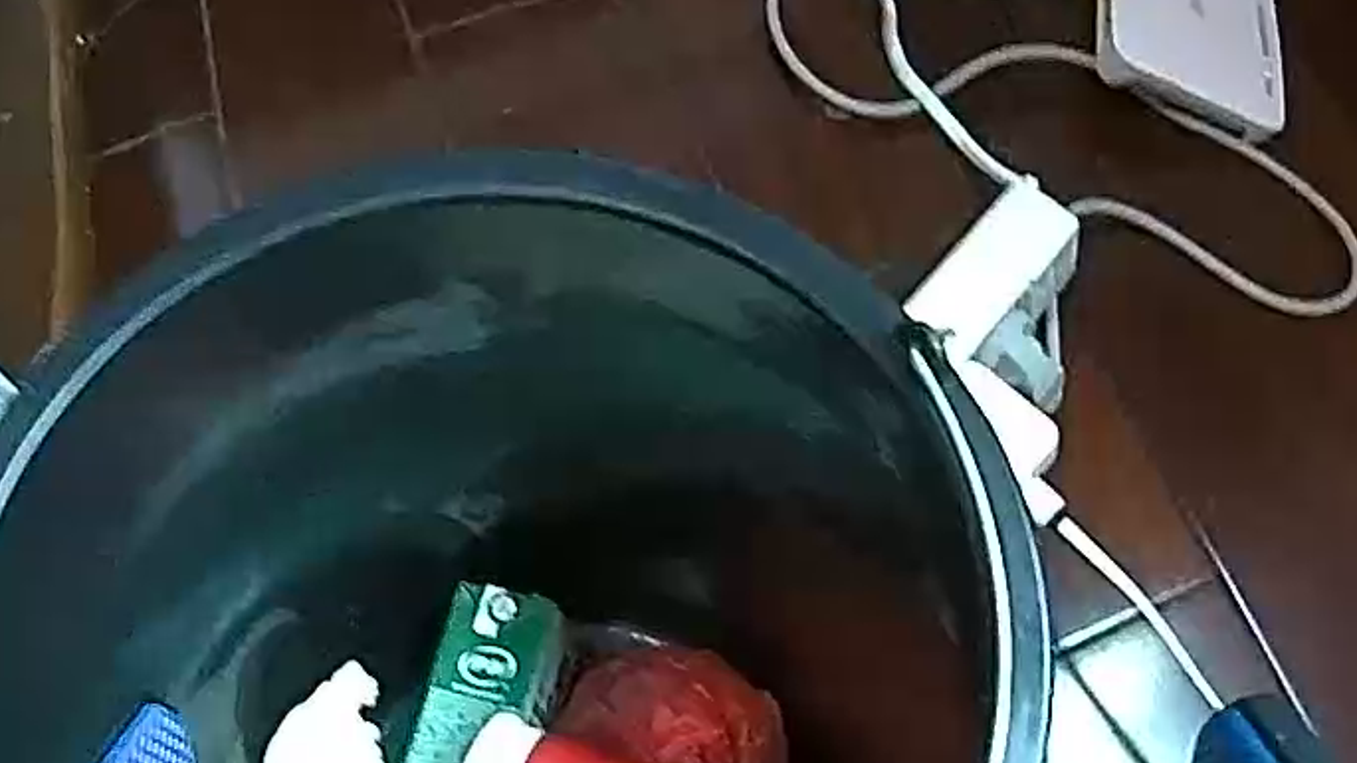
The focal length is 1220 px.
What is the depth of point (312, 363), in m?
0.321
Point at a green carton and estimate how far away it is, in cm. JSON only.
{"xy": [482, 680], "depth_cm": 41.4}
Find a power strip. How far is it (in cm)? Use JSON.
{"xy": [997, 280], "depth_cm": 48.1}
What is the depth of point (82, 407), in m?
0.268
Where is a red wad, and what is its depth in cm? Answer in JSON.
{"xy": [680, 710], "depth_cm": 41.7}
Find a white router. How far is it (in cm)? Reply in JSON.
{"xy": [1195, 26], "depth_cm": 60.6}
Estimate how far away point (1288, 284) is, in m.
0.558
